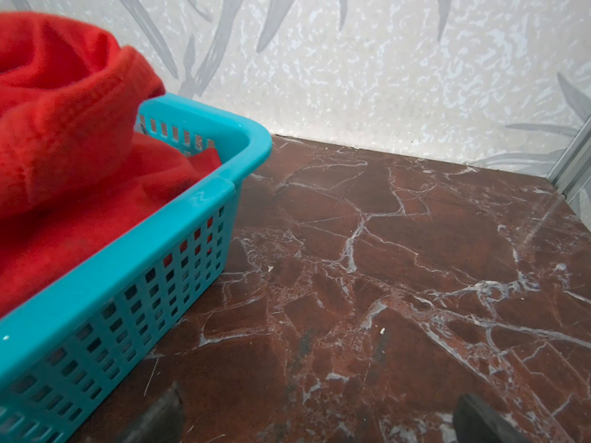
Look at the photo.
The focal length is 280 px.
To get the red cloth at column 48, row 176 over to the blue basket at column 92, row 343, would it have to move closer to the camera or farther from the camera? Farther.
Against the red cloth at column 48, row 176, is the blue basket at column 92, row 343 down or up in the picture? Down.
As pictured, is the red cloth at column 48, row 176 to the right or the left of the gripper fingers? Left.
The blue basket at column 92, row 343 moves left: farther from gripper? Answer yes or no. Yes.
